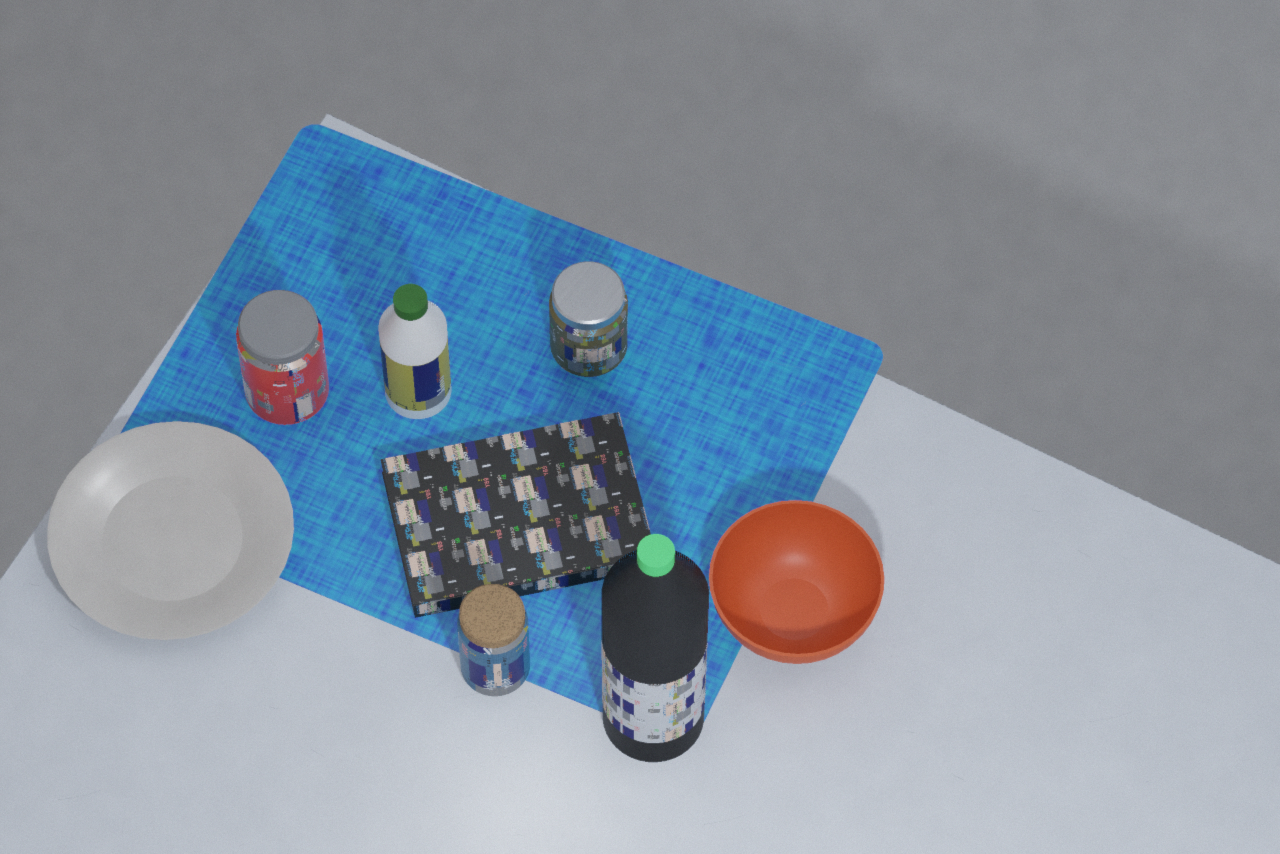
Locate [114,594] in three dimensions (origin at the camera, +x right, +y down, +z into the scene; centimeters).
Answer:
(-45.9, 14.6, 361.4)

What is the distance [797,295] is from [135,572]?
3.611ft

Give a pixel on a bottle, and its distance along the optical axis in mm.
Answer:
(654, 651), 3358 mm

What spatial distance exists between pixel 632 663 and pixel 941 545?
15.35 inches

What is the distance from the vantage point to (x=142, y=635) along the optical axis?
11.750 feet

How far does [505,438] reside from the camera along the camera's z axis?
3674 mm

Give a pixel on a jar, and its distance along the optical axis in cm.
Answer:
(282,357), 360.3 cm

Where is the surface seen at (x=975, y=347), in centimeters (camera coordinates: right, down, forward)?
(36.3, -8.6, 447.2)

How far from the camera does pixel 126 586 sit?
3.624 m

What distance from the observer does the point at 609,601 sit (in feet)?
10.999

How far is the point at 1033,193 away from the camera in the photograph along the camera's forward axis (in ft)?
14.984

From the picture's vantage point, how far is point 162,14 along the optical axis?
4.678m

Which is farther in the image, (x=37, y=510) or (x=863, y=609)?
(x=37, y=510)

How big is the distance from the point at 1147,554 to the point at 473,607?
23.95 inches

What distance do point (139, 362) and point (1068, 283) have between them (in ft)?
3.318

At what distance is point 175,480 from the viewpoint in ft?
12.056

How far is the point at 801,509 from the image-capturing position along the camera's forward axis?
11.826 ft

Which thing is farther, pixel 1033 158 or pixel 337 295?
pixel 1033 158

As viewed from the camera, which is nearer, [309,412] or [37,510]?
[309,412]
